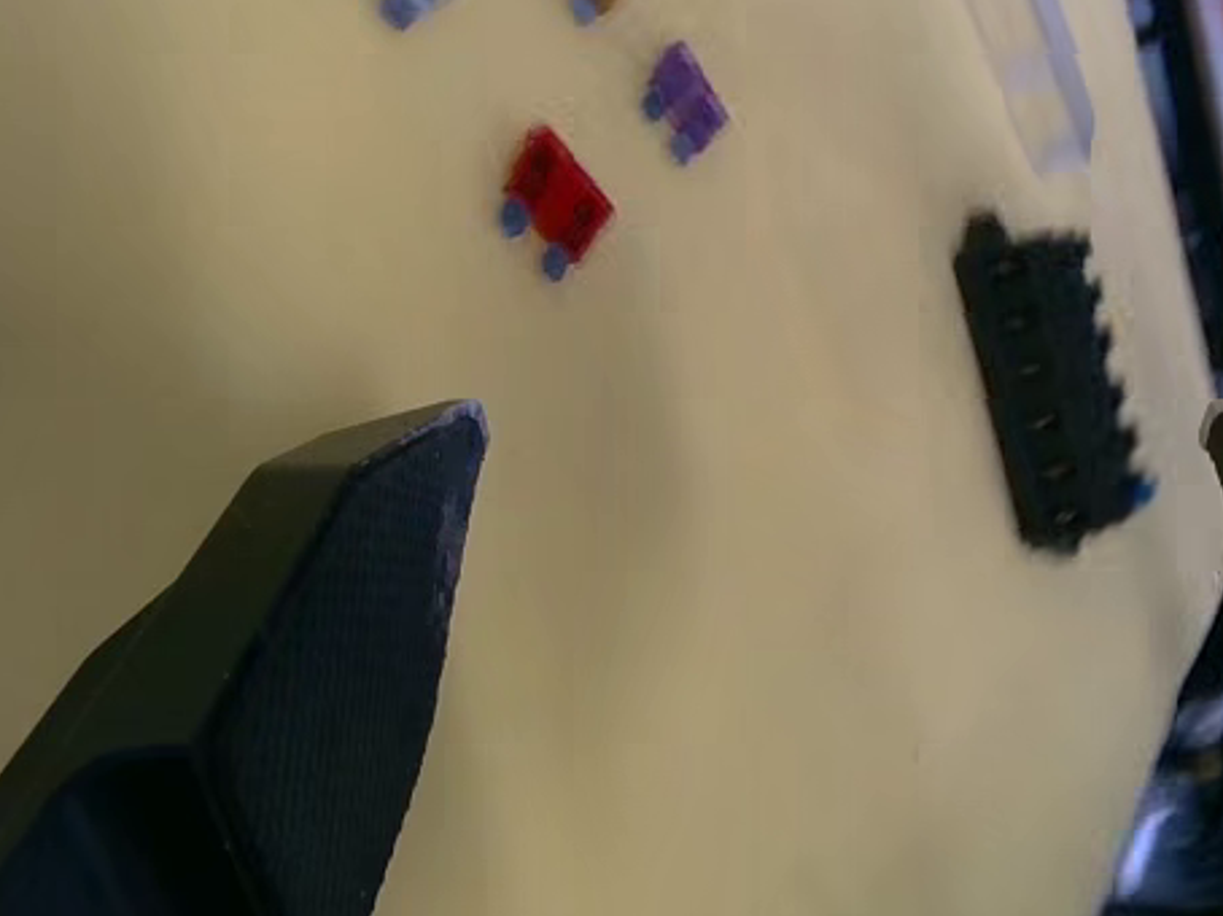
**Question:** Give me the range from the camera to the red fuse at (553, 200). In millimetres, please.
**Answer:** Its depth is about 162 mm.

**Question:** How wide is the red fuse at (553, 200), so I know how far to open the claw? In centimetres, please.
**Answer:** Somewhere near 1.8 cm.

